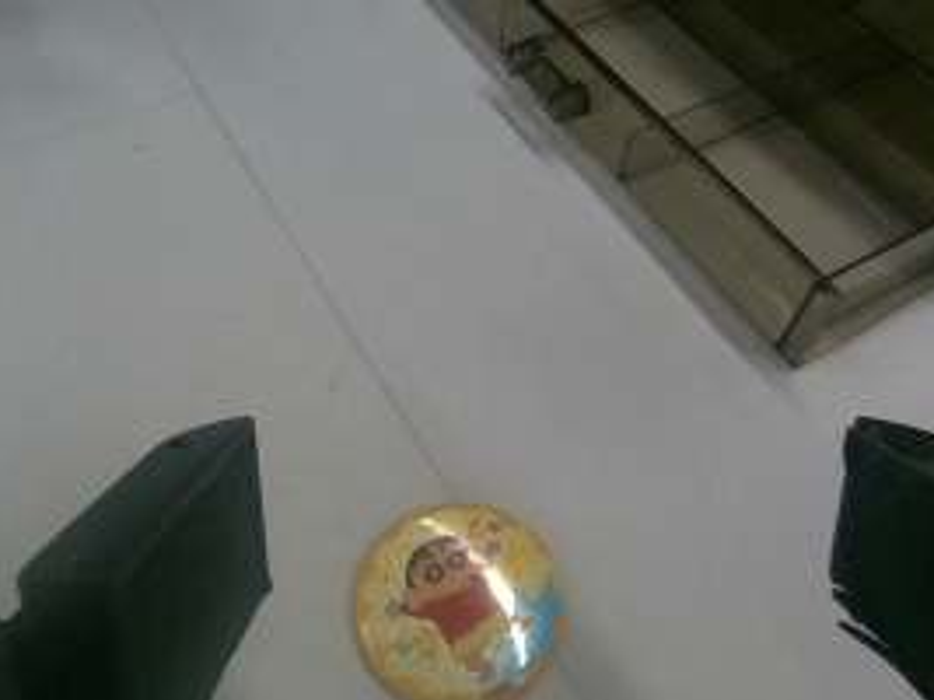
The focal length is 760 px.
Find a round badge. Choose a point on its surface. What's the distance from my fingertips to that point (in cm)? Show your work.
Where the fingertips would meet: at (541, 463), depth ≈ 11.2 cm
Round badge: at (460, 621), depth ≈ 15.6 cm
Forward = object depth − fingertip depth = 15.6 − 11.2 = 4.4 cm
Right of the fingertips ≈ -1.3 cm
Down from the fingertips ≈ 3.5 cm
Total distance = √(forward² + right² + down²) = √(4.4² + (-1.3)² + 3.5²) = 5.8 cm
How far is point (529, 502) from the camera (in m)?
0.177
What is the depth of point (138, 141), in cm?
23.3
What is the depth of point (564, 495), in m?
0.178
